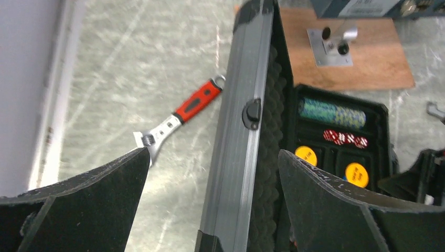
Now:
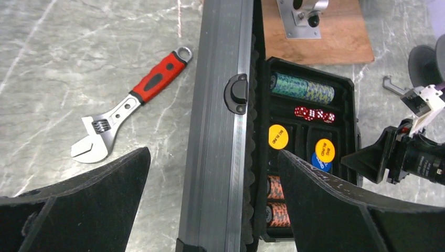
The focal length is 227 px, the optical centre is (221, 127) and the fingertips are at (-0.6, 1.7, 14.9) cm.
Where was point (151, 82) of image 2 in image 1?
[191, 105]
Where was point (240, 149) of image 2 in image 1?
[252, 158]
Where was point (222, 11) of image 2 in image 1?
[245, 49]
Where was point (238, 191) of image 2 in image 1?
[248, 194]
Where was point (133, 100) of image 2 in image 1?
[174, 120]
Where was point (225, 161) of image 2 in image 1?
[240, 167]
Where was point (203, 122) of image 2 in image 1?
[224, 135]
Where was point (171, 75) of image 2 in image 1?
[207, 99]
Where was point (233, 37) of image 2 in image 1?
[252, 69]
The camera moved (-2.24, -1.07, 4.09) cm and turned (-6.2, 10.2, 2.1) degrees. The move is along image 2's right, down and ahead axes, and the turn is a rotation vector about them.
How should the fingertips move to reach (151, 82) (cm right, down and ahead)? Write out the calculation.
Match in image 1: (191, 105)
Lens distortion: small
Corrected for the turn = (191, 105) rotated by (6.2, -10.2, -2.1) degrees = (146, 80)
Shift in x = 146 - 151 = -5 px, too small to triangulate
Depth by eye ≈ 36.7 cm
Right of the camera = (x - centre x) × depth / focal length = (151 - 221) × 36.7 / 227 = -11.3 cm
Down from the camera = (y - centre y) × depth / focal length = (82 - 127) × 36.7 / 227 = -7.3 cm
Offset = (right, down, depth) - fingertips = (-11.3, -7.3, 36.7) - (-0.6, 1.7, 14.9) = (-10.7, -9.0, 21.8) cm
If I closed now, would that point be between the fingertips? no
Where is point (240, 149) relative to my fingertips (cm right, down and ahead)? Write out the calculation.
Match in image 1: (252, 158)
Lens distortion: small
Corrected for the turn = (252, 158) rotated by (6.2, -10.2, -2.1) degrees = (212, 133)
Shift in x = 212 - 240 = -28 px
Pixels from centre = 212 - 221 = -9 px
Depth = (focal length × move right - pixels from centre × move ahead) / shift = (227 × (-2.24) - (-9) × 4.09) / (-28) = (-508.48 - (-36.81)) / (-28) = -471.67 / (-28) = 16.8 cm
Right of the camera = (x - centre x) × depth / focal length = (240 - 221) × 16.8 / 227 = 1.4 cm
Down from the camera = (y - centre y) × depth / focal length = (149 - 127) × 16.8 / 227 = 1.6 cm
Offset = (right, down, depth) - fingertips = (1.4, 1.6, 16.8) - (-0.6, 1.7, 14.9) = (2.0, -0.1, 1.9) cm
If I closed now, would that point be between the fingertips? maybe
